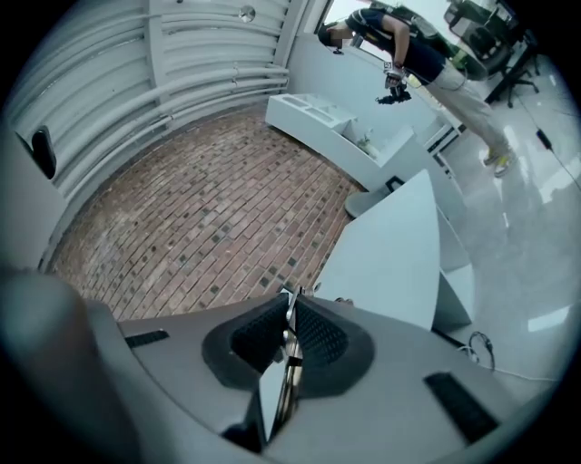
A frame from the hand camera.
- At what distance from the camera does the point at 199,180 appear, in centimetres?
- It's 78.6 centimetres away.
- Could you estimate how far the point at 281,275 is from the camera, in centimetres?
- Roughly 70.7 centimetres.
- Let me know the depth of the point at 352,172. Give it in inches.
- Around 42.4 inches.
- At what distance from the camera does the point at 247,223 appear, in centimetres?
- About 76.7 centimetres.
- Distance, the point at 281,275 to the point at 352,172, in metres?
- roughly 1.009 metres
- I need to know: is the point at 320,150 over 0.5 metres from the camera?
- yes
